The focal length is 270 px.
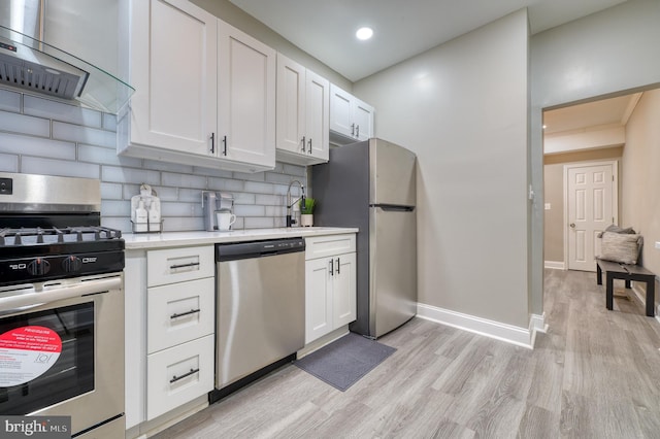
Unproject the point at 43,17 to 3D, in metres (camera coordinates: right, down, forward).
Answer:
(-1.39, -0.99, 1.30)

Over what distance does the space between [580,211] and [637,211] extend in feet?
5.39

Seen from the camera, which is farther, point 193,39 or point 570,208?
point 570,208

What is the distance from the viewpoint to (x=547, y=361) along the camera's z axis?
2.00 meters

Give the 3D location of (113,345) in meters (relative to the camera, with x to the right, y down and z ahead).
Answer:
(-0.89, 0.52, 1.10)

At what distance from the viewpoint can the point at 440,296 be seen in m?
2.73

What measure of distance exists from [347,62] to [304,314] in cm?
272

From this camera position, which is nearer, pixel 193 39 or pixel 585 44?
pixel 193 39

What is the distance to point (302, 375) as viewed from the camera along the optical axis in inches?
70.8

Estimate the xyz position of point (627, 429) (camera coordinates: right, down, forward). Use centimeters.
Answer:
(148, 105, 133)

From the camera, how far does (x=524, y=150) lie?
2.25 meters

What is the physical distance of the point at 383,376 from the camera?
180 centimetres

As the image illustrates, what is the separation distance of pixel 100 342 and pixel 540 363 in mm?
2686

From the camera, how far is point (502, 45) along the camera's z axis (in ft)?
7.77

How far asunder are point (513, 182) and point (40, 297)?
2974mm

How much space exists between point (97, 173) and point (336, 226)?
5.95 feet

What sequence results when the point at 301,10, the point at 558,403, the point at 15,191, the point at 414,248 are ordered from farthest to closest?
the point at 414,248 > the point at 301,10 > the point at 558,403 > the point at 15,191

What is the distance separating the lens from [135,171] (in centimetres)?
173

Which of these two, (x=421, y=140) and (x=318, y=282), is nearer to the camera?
(x=318, y=282)

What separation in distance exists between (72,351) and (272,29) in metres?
2.78

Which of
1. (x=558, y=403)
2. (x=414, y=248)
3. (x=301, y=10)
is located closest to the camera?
(x=558, y=403)

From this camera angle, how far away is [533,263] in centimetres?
254

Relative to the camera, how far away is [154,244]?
49.2 inches
